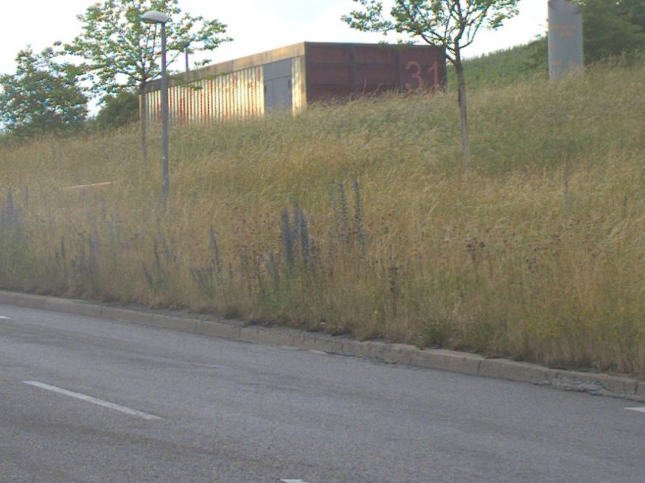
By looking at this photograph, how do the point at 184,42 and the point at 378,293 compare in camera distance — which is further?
the point at 184,42

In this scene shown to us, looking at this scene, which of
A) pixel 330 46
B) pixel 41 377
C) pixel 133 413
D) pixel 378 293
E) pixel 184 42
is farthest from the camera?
pixel 330 46

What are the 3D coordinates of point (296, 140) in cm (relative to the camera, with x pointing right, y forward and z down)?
(-55, 5371, -214)

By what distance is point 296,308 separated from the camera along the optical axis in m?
23.8

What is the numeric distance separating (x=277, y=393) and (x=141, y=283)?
1092 centimetres

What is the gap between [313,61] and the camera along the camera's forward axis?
235ft

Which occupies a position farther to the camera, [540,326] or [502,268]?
[502,268]

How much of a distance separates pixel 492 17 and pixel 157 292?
58.0 ft

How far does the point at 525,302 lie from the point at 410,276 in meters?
2.39

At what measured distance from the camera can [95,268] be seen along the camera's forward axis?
94.9 ft

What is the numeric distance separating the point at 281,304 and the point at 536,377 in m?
5.64

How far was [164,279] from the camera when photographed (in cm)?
2747

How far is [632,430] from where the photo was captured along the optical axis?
50.3 feet

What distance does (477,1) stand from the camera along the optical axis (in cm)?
4324

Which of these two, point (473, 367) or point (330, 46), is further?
point (330, 46)

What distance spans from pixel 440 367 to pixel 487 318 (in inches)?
35.6

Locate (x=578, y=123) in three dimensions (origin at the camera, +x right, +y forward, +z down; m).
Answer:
(5.06, 49.87, -2.33)

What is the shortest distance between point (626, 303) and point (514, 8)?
2393 centimetres

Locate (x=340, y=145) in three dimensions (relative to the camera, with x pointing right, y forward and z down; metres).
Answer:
(0.35, 49.01, -1.86)

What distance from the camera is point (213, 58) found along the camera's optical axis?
55.4m

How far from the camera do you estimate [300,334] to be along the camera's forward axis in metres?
22.9

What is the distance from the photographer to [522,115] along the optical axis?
49.7m

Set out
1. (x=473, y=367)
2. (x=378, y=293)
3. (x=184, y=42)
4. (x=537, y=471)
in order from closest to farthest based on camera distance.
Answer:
(x=537, y=471)
(x=473, y=367)
(x=378, y=293)
(x=184, y=42)
